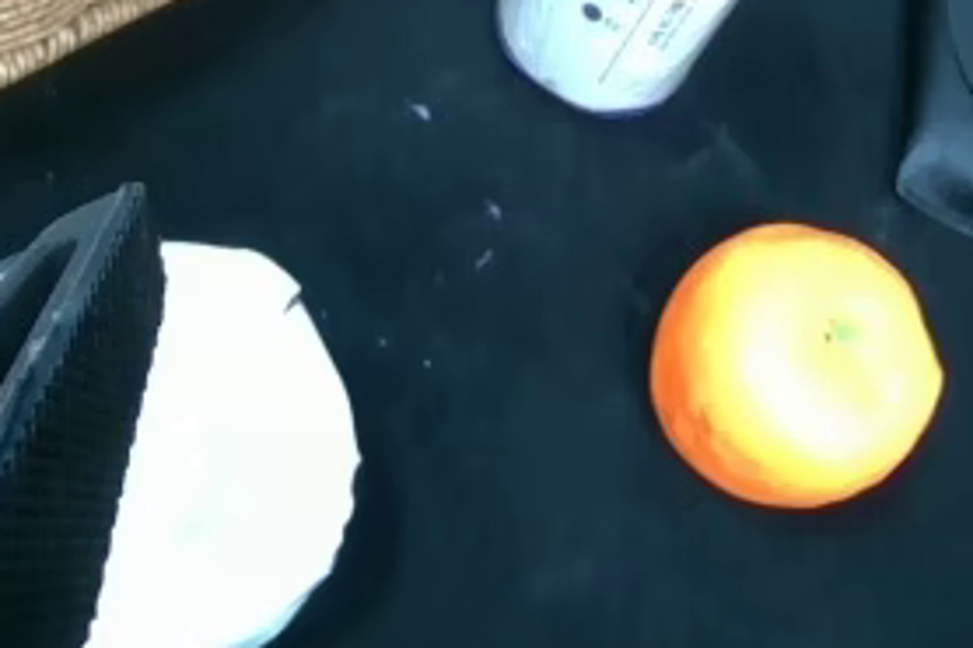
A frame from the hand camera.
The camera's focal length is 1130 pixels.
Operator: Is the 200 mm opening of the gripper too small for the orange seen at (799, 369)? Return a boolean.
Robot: false
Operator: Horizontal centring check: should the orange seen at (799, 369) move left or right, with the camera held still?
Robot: left
